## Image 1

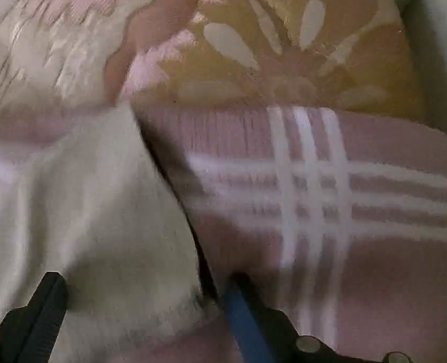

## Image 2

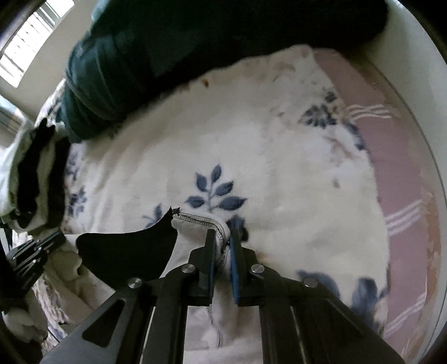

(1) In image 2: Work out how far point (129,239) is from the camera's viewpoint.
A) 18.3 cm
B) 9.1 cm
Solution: A
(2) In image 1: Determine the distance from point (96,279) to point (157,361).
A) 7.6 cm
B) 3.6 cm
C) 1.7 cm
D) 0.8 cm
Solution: B
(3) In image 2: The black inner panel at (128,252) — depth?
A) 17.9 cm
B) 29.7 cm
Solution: A
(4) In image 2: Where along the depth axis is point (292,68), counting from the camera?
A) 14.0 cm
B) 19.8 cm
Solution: B
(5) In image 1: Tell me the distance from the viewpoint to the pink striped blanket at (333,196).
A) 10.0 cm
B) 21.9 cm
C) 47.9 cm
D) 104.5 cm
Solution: A
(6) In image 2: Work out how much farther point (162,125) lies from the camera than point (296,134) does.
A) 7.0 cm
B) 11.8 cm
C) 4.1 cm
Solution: C
